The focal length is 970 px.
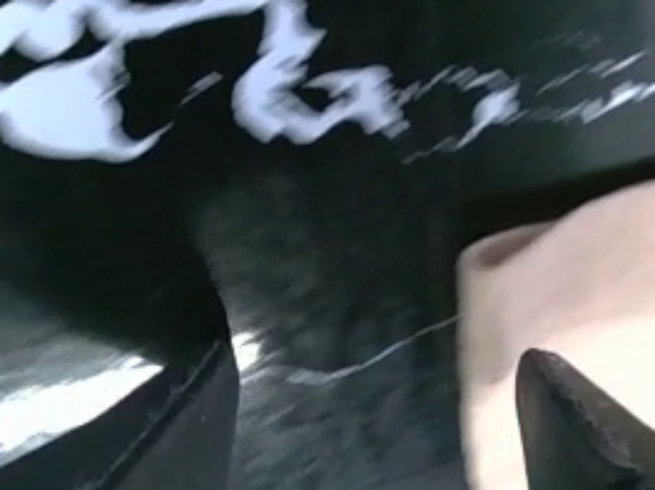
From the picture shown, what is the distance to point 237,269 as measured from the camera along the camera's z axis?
0.145 meters

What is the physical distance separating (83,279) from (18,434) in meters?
0.029

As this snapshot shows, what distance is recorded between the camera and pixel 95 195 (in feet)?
0.441

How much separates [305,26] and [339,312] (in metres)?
0.046

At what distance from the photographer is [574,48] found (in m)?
0.139

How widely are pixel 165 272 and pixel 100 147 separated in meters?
0.021

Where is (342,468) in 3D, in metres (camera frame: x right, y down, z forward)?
(0.003, 0.039, 0.170)

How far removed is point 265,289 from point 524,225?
4.2 centimetres

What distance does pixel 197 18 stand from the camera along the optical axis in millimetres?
126

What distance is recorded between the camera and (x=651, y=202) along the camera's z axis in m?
0.154

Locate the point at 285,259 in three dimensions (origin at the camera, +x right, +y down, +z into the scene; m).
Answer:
(-0.006, 0.002, 0.146)

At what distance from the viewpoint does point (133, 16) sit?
0.406ft

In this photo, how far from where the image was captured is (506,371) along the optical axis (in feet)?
0.539

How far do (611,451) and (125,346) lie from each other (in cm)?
7.6

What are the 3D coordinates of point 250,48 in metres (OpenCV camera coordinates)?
(-0.010, -0.026, 0.129)

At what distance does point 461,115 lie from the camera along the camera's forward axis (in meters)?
0.140

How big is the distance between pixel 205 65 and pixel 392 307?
0.050m

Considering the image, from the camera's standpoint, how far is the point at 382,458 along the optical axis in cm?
17.1
